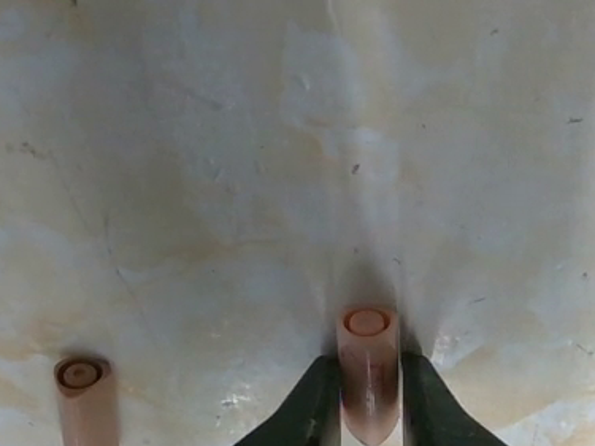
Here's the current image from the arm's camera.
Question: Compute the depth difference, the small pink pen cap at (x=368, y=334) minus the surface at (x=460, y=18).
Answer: About 2.8 centimeters.

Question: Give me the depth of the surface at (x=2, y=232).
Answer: About 13.9 centimeters.

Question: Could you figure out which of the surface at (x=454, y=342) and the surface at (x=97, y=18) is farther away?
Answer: The surface at (x=454, y=342).

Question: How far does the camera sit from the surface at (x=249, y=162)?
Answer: About 12.3 centimeters.

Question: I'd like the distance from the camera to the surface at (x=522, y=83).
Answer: About 10.8 centimeters.

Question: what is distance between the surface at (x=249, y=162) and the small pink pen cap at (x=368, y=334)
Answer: About 4.0 centimeters.

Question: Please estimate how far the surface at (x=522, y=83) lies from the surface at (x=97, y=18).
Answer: About 6.7 centimeters.

